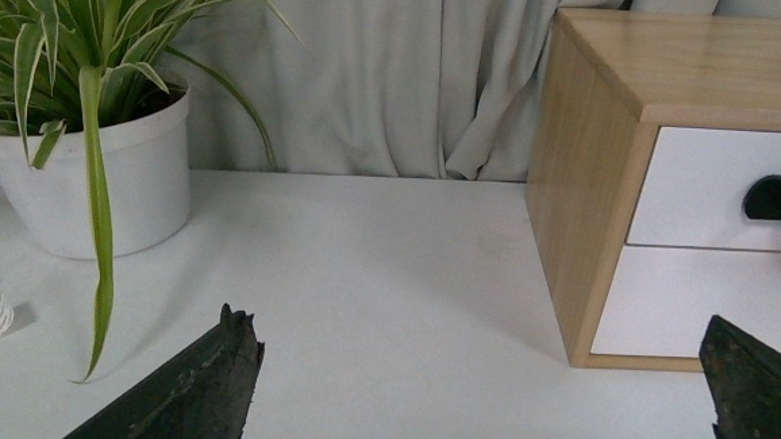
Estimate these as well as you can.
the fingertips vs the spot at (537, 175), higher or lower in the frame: lower
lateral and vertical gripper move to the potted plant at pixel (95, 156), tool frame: 23 cm to the left / 7 cm down
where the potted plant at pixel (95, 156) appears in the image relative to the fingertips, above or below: above
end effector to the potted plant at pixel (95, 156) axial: 26 cm
